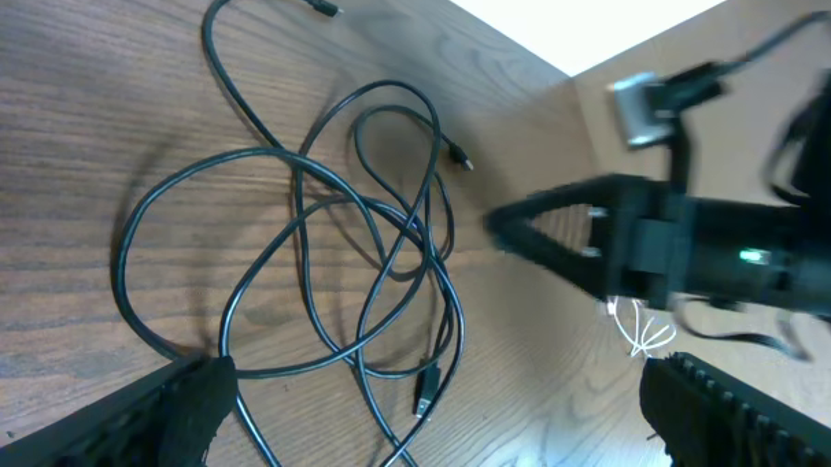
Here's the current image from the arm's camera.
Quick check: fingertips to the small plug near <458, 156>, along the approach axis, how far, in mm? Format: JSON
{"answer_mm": 393}
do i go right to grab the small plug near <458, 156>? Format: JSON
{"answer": true}
